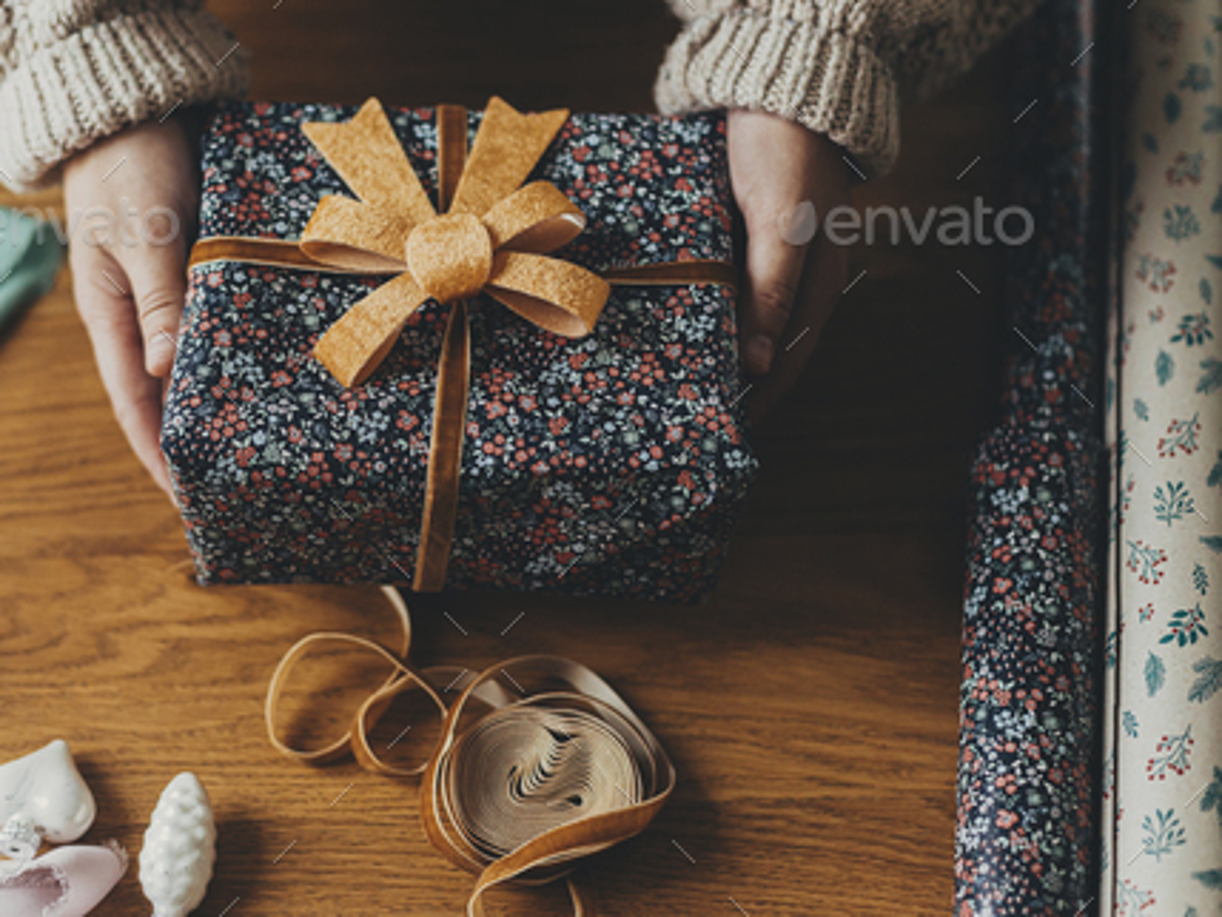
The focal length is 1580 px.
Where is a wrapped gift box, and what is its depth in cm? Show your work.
Position in the image: (522, 388)
Edge pixels: (175, 365), (739, 371)
Size in pixels = √((739 − 175)² + (371 − 365)²) = 564 px
Physical size ≈ 22.0 cm
Distance = focal length × physical size ÷ size in pixels = 1580 × 22.0 ÷ 564 = 61.6 cm
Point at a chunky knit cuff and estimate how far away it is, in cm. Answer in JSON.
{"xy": [106, 86], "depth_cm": 65.1}
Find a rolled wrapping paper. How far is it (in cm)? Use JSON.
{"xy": [1177, 434], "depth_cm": 67.0}
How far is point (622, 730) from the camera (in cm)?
66.3
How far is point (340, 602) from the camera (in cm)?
70.2
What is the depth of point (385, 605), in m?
0.702
